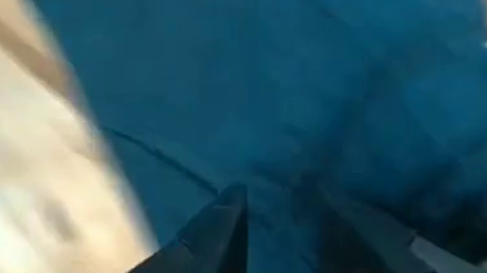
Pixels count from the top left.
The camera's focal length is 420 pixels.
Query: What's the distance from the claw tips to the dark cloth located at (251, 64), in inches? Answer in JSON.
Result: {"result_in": 2.9}
